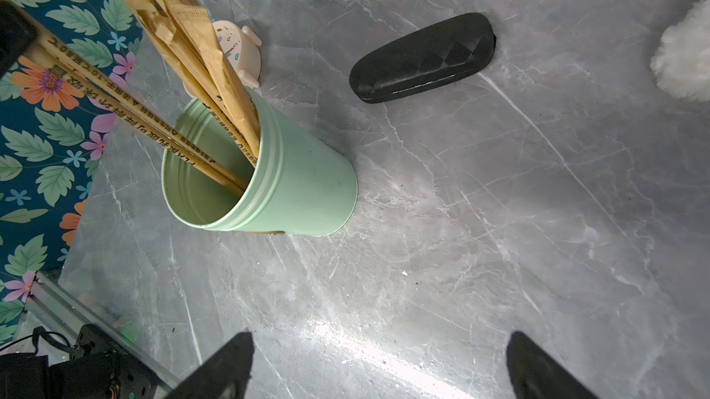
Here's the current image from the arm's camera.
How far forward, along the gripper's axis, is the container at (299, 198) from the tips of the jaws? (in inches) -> 5.4
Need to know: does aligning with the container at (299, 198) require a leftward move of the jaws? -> yes
